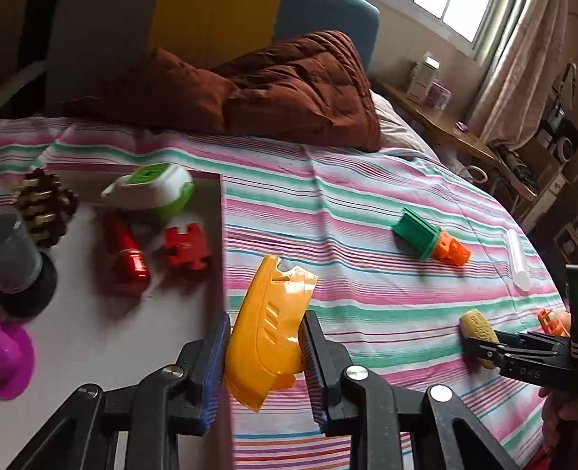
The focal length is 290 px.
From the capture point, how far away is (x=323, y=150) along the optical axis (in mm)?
432

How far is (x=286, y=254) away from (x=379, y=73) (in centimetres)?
128.3

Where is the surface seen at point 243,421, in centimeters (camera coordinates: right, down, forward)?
(-2.5, 11.4, 14.6)

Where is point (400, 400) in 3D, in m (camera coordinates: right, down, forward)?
(0.034, 0.048, 0.070)

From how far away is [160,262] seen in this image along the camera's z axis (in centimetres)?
20.4

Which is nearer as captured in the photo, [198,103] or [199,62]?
[198,103]

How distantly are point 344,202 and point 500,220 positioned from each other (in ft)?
1.596

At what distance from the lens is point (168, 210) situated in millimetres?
203

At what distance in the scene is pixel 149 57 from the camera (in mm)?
279

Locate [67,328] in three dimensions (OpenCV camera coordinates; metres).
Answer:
(-0.147, 0.063, 0.142)

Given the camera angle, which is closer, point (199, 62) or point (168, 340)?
point (168, 340)

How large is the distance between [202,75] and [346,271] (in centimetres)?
30.8

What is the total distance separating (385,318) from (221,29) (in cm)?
87.2

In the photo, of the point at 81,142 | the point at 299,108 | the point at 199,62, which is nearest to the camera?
the point at 81,142

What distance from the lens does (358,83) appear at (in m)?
0.498

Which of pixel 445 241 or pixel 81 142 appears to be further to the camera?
pixel 445 241

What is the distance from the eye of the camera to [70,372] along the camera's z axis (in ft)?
0.406

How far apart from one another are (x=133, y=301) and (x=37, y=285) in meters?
0.075

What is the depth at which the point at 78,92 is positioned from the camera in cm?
65.9

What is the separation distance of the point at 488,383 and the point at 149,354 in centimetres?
32.9

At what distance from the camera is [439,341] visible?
0.814 ft

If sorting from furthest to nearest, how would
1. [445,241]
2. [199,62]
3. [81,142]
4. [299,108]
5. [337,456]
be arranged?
[199,62] > [299,108] > [445,241] > [81,142] > [337,456]

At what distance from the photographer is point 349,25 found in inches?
30.08
